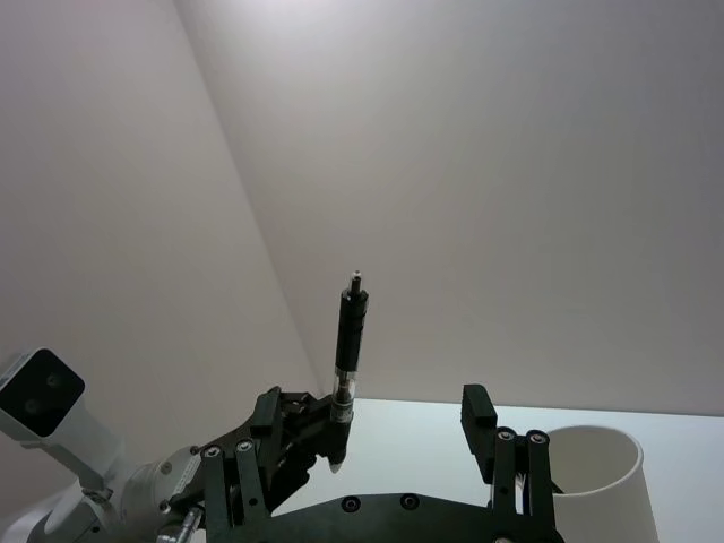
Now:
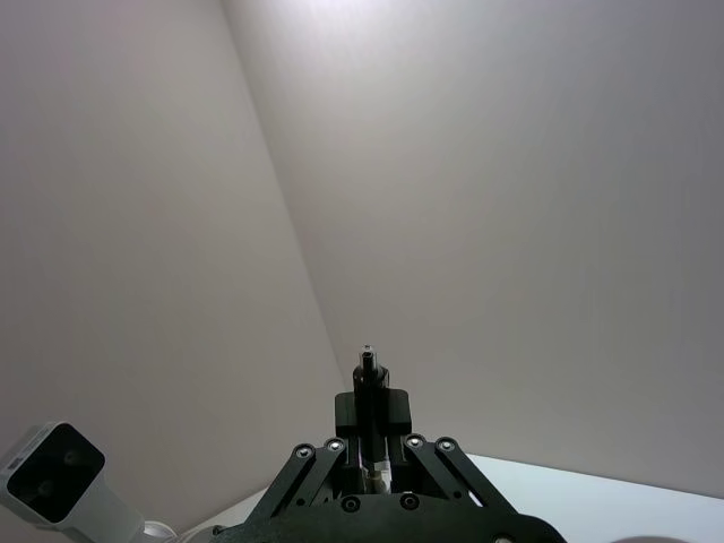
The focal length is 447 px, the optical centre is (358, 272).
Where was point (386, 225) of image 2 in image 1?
[338, 187]
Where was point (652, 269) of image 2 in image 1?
[576, 214]
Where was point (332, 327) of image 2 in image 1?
[288, 292]
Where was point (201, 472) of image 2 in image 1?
[165, 434]
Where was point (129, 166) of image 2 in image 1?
[74, 130]
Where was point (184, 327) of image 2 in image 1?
[141, 293]
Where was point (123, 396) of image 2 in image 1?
[82, 362]
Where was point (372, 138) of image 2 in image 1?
[323, 102]
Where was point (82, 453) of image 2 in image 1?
[62, 377]
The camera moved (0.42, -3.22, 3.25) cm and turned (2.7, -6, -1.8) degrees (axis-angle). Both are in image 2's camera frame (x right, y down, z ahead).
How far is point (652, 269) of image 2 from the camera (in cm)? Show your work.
In image 1: (576, 214)
Lens distortion: small
With the camera's turn undone = (576, 214) rotated by (-2.7, 6, 1.8) degrees = (638, 240)
Shift in y = 240 - 269 = -29 px
Pixels from centre = 240 - 272 = -32 px
Depth = (focal length * move down - pixels from centre * move ahead) / shift = (447 * (-3.22) - (-32) * 3.25) / (-29) = (-1439.34 - (-104)) / (-29) = -1335.34 / (-29) = 46.0 cm
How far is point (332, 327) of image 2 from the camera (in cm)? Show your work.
In image 1: (288, 292)
Lens distortion: small
With the camera's turn undone = (288, 292) rotated by (-2.7, 6, 1.8) degrees = (334, 311)
Shift in y = 311 - 327 = -16 px
Pixels from centre = 311 - 272 = 39 px
Depth = (focal length * move down - pixels from centre * move ahead) / shift = (447 * (-3.22) - 39 * 3.25) / (-16) = (-1439.34 - 126.75) / (-16) = -1566.09 / (-16) = 97.9 cm
